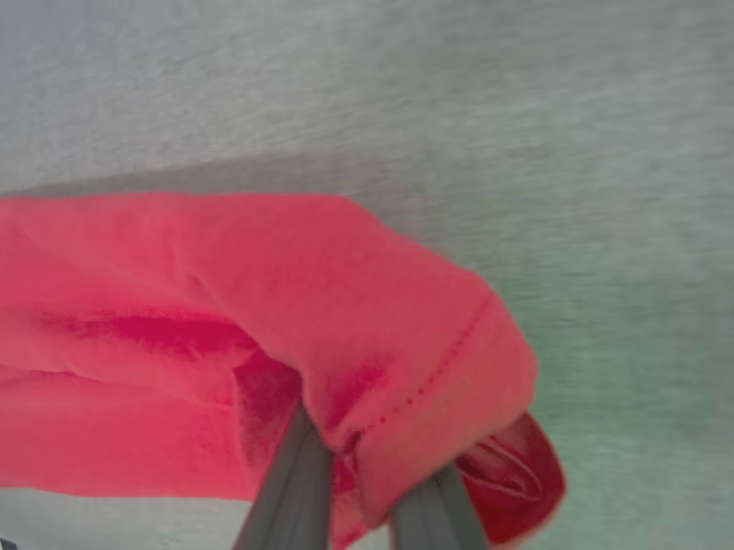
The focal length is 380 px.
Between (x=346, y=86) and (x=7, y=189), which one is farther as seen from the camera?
(x=7, y=189)

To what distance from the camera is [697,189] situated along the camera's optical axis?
0.105 m

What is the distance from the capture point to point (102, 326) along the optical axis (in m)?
0.145

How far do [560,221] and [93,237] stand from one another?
163 mm

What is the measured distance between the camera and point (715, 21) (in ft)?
0.332

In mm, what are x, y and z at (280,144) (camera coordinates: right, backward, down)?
(-31, -134, -47)

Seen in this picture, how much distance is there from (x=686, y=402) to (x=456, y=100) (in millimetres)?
112

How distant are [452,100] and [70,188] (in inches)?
6.56

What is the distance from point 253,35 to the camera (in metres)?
0.134

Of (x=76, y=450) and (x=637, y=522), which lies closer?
(x=637, y=522)

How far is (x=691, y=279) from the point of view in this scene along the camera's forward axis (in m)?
0.107

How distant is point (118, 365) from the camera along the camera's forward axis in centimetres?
14.0

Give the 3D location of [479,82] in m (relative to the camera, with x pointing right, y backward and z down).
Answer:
(0.034, -0.116, -0.059)

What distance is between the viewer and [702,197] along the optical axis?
0.345 feet

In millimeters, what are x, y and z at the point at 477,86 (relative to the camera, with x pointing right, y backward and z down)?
(34, -117, -58)

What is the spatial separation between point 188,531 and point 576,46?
250mm

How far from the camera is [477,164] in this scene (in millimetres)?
118

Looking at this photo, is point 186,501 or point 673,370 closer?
point 673,370

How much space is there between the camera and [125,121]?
0.151 m

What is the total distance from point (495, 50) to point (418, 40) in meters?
0.024

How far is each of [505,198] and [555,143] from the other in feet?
0.068
